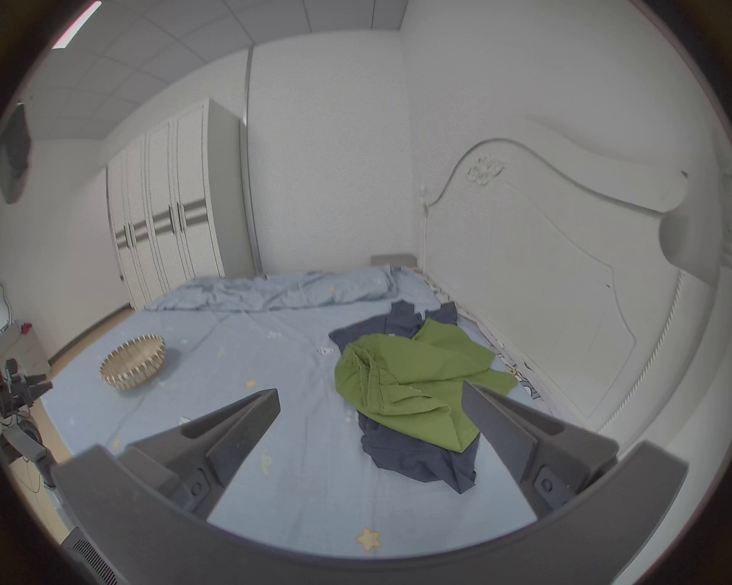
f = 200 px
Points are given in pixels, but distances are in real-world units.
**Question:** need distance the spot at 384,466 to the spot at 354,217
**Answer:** ~180.2 cm

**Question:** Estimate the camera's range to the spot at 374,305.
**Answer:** About 86.6 cm.

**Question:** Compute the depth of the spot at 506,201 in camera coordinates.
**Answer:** Roughly 46.7 cm.

